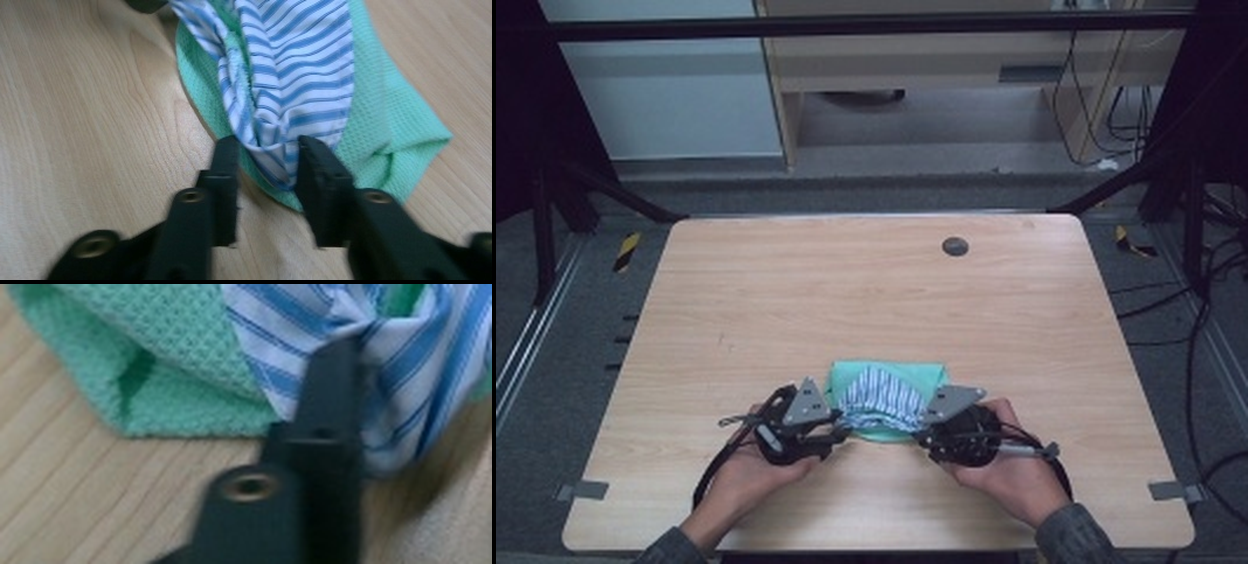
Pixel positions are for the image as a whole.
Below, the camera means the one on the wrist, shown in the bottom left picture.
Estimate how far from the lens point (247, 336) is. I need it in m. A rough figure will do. That's 0.11 m.
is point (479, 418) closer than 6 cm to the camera Nope.
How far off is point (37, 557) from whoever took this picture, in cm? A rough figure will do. 14 cm or so.
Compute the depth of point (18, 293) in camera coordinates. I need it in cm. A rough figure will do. I'd say 12 cm.
